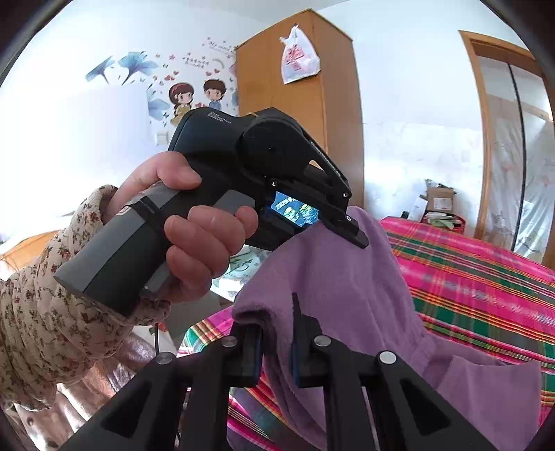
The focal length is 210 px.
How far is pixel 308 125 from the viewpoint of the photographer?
3.643ft

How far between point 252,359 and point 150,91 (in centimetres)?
168.0

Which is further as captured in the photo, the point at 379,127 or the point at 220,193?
the point at 379,127

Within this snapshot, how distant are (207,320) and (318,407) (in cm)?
25.5

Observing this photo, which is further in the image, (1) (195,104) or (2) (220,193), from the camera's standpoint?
(1) (195,104)

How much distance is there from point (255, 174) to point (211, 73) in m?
1.794

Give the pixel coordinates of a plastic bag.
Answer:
(298, 56)

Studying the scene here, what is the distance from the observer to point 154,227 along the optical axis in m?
0.087

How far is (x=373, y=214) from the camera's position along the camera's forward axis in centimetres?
157.2

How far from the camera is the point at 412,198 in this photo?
128.6cm

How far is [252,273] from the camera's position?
660 mm

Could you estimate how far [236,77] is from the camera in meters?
1.376

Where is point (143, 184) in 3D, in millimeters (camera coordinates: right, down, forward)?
(-76, -34, 102)

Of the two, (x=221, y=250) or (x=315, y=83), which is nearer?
(x=221, y=250)

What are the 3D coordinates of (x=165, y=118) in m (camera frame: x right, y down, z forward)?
(-0.772, -0.878, 1.160)

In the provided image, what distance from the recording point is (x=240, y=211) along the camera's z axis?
118 millimetres

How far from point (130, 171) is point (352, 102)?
1.606 metres

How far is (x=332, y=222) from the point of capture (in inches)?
6.73
